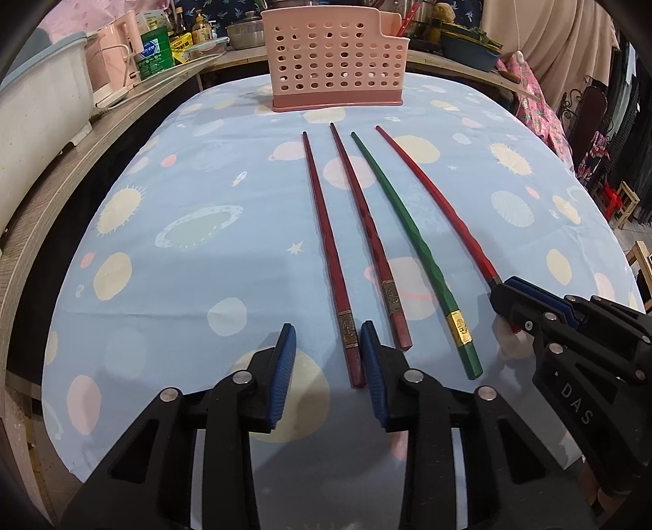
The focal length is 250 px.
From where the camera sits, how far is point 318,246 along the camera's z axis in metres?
0.159

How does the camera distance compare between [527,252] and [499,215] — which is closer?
[527,252]

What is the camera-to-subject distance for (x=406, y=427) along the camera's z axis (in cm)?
6.4

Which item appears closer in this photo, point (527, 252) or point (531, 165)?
point (527, 252)

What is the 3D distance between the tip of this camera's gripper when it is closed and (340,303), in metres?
0.016

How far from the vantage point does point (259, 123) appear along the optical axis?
0.860 ft

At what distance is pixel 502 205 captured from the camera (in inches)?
7.14

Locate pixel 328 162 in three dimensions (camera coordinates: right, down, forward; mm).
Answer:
(1, -90, 210)

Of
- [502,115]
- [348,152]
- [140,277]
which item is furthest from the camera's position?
[502,115]

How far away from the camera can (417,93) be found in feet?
1.091

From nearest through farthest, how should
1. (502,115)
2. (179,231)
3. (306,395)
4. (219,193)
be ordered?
1. (306,395)
2. (179,231)
3. (219,193)
4. (502,115)

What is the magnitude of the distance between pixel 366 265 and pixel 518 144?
0.328m

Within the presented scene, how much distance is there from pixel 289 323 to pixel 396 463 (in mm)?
94

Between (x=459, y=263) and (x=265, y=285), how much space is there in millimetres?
124

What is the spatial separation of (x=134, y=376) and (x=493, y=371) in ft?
0.702

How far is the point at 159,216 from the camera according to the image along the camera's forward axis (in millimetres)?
182

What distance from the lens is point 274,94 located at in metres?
0.267

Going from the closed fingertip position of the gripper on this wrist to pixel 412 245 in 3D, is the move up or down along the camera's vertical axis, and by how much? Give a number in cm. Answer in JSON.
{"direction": "up", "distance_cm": 4.7}

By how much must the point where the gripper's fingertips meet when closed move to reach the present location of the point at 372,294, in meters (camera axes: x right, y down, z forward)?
(0.026, -0.018, 0.010)

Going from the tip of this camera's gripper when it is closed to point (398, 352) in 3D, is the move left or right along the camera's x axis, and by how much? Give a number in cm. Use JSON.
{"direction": "right", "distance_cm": 2.9}

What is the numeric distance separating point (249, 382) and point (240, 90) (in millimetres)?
481

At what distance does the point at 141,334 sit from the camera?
0.125 meters

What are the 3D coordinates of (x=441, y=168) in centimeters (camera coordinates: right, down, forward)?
(10.8, -9.0, 20.7)

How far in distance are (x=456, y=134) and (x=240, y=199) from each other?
259mm

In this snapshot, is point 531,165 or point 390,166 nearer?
point 390,166

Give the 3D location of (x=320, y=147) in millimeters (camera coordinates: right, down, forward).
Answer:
(-6, -113, 224)

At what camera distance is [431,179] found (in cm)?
19.7
